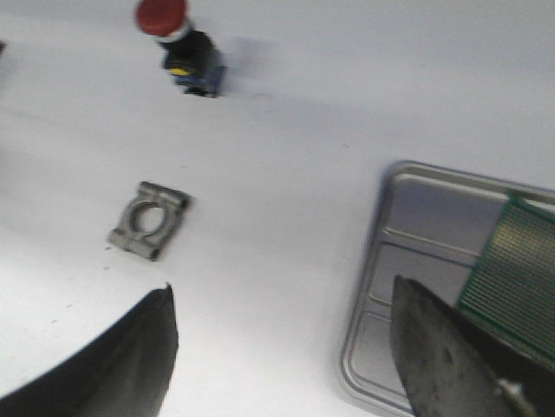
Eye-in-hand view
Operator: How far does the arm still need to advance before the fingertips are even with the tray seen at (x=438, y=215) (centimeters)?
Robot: 15.7 centimeters.
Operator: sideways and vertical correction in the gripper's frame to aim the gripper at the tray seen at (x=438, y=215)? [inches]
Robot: 4.0 inches to the right, then 1.4 inches down.
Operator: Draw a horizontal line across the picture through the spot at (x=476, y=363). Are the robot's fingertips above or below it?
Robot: Above.
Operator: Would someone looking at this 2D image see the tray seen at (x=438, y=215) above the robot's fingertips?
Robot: Yes.
